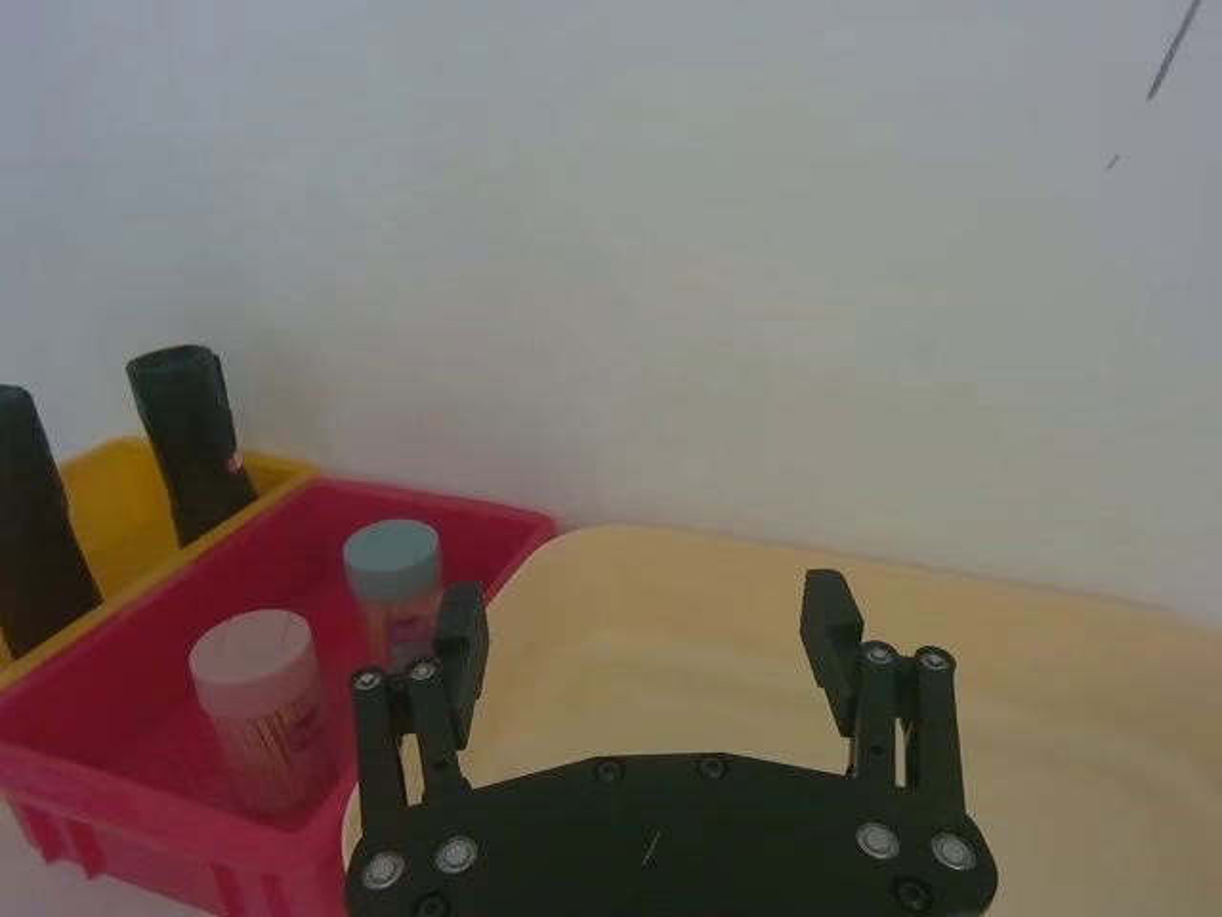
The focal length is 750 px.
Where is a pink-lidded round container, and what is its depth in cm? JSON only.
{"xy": [256, 673], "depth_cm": 30.9}
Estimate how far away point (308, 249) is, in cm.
44.4
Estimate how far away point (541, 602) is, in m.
0.404
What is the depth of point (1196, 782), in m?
0.342
